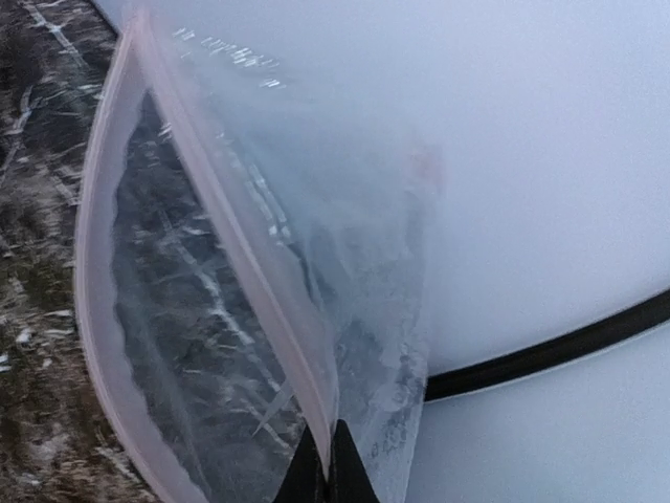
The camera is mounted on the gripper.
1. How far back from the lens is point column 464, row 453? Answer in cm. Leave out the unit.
41.4
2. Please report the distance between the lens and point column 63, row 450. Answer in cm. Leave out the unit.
20.8
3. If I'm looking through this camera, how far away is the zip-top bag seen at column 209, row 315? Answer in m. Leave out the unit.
0.359
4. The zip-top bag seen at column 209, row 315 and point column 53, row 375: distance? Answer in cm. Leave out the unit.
17.2
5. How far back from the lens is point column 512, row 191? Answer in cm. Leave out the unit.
36.7
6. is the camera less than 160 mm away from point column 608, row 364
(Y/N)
N.
